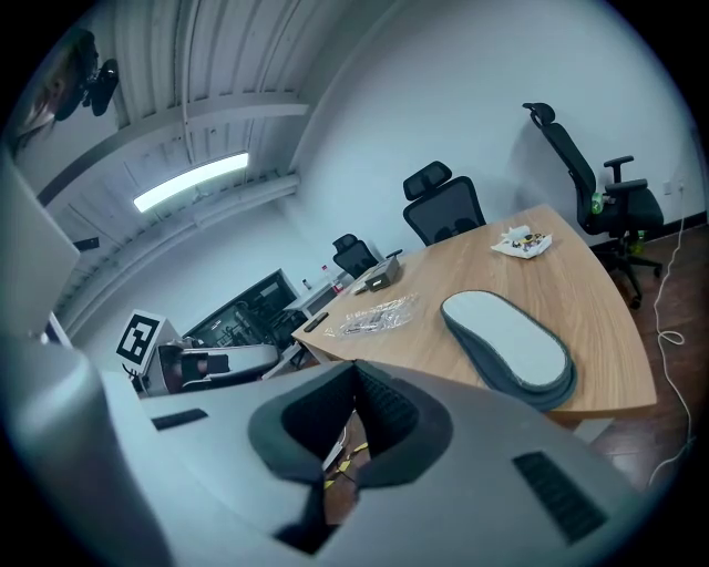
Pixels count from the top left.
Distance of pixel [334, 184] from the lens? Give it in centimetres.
210.5
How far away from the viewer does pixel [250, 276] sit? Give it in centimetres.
261.5
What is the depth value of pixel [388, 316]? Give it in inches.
20.3
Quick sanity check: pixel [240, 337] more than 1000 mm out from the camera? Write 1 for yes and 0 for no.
1
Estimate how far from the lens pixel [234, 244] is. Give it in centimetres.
249.3
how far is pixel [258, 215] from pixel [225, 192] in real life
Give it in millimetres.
713
